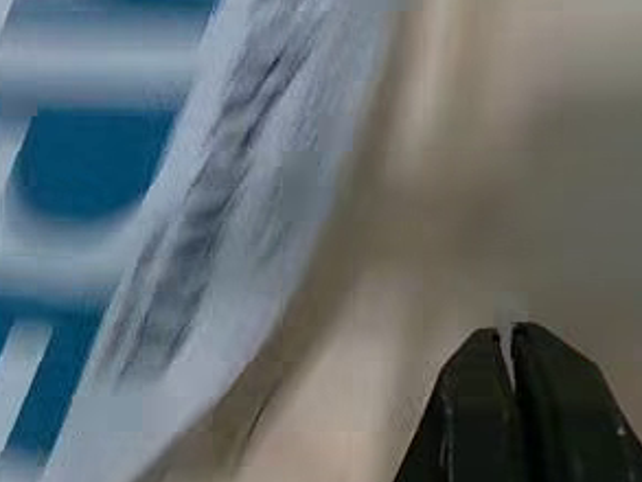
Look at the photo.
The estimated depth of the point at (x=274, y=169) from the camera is 11.4 cm.
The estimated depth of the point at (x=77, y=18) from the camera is 13.9 cm.
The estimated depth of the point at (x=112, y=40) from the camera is 13.5 cm.
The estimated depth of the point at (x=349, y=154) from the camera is 11.0 cm.
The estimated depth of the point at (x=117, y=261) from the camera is 12.0 cm.
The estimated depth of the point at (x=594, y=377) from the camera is 8.5 cm.
